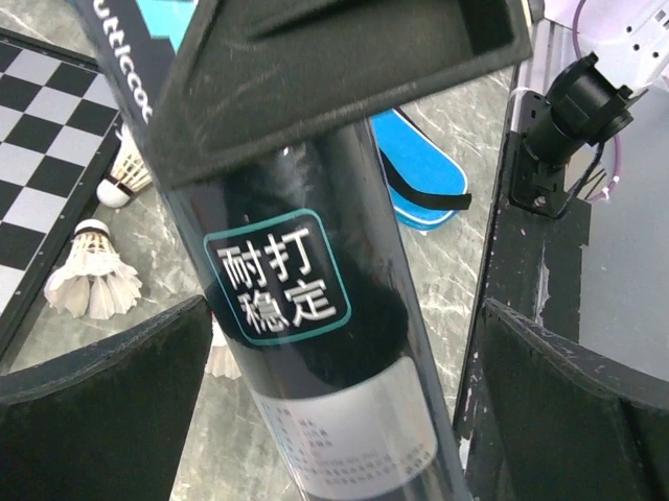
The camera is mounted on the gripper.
Prompt: What's the distance from my viewpoint to the spot at (630,190)? Use mm.
Response: 589 millimetres

Prompt: Which of the two, the spot at (535,347) or the spot at (222,428), is further from the camera?
Response: the spot at (222,428)

Prompt: Which is the more faraway one, the spot at (638,463) or the spot at (602,113)?
Response: the spot at (602,113)

Prompt: Which object has the greater depth, the spot at (249,174) or the spot at (583,326)?
Response: the spot at (583,326)

Prompt: How far is the spot at (602,113) located from the spot at (535,347)? Use mm.
Response: 458 millimetres

